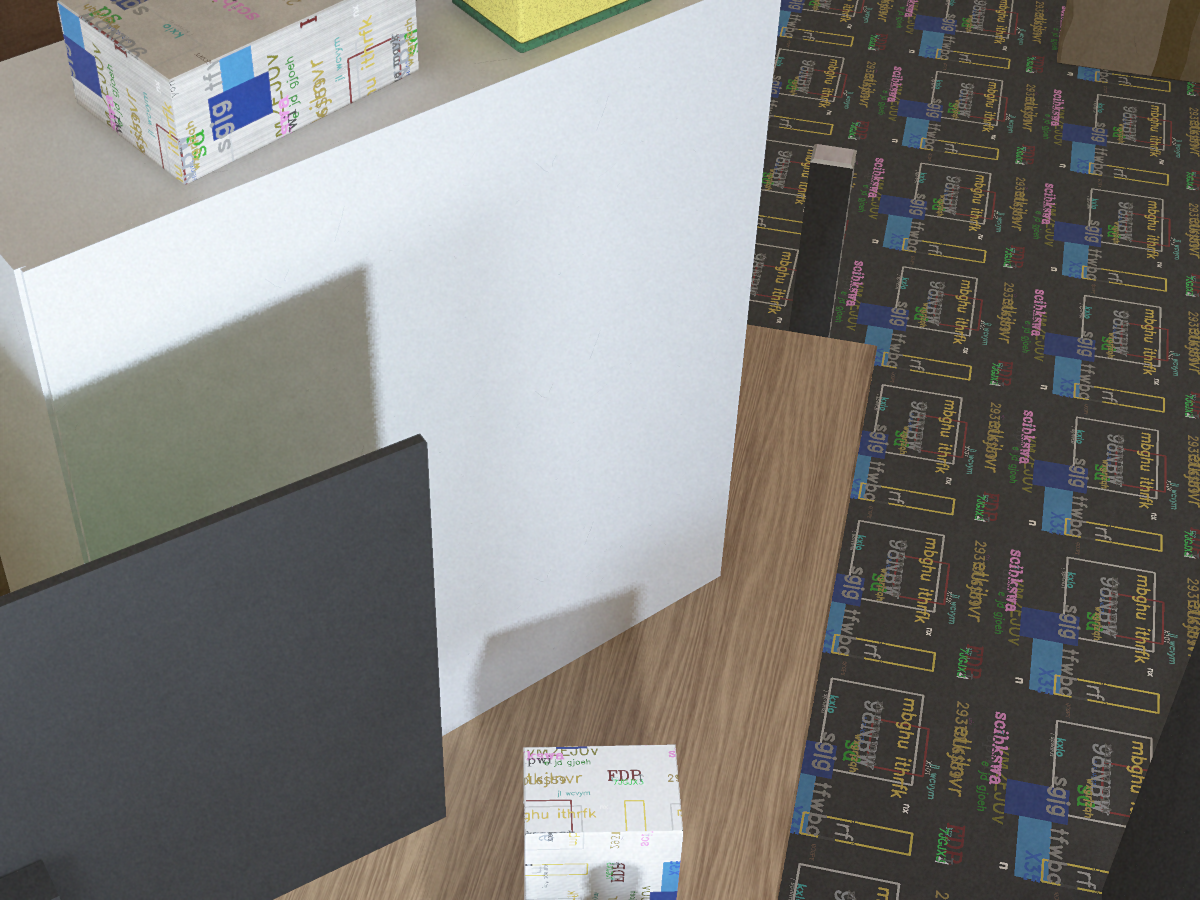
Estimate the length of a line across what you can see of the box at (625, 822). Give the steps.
Real size: about 9.5 cm
Edges: (524, 822), (681, 822)
Size in pixels = 681 - 524 = 157 px
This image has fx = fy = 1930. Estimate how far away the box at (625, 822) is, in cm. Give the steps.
Depth = focal length * real size / size in pixels = 1930 * 9.5 / 157 = 116.8 cm
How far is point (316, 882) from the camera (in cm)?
132.3
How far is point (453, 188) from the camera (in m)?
1.085
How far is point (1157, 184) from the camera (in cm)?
321.8
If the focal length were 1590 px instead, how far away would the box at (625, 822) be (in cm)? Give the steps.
Depth = focal length * real size / size in pixels = 1590 * 9.5 / 157 = 96.2 cm
